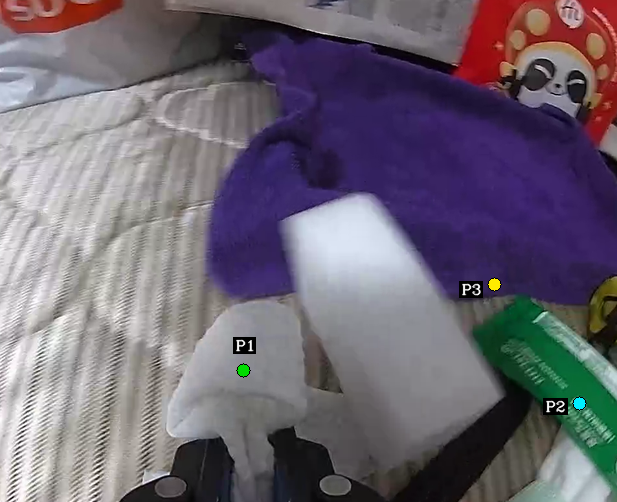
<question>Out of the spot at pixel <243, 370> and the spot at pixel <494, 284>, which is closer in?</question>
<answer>spot at pixel <243, 370></answer>
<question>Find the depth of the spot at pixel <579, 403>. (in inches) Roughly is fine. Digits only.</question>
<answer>6</answer>
